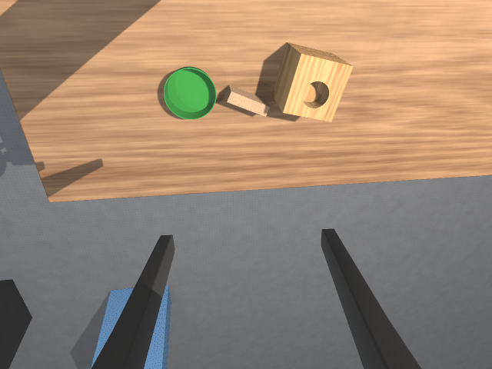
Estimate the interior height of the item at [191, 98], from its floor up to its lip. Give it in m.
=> 0.017m
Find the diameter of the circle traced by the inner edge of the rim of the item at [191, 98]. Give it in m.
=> 0.062m
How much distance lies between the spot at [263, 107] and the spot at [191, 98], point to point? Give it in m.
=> 0.094m
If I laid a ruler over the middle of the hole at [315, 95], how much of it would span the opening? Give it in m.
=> 0.031m
